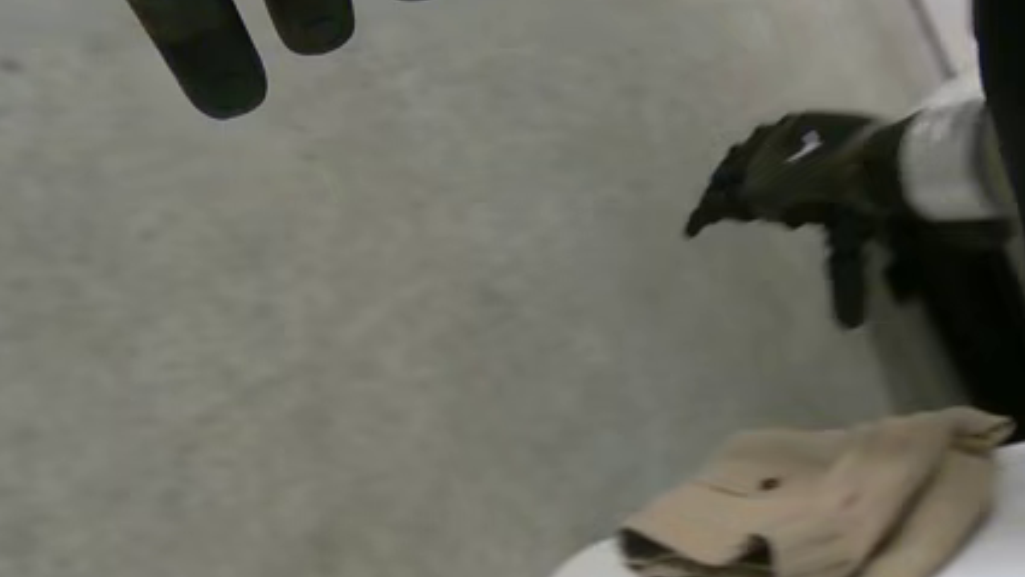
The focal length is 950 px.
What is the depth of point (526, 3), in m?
1.206
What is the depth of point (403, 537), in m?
0.826
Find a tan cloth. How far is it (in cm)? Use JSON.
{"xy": [821, 522], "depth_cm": 57.9}
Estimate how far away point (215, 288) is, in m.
0.761
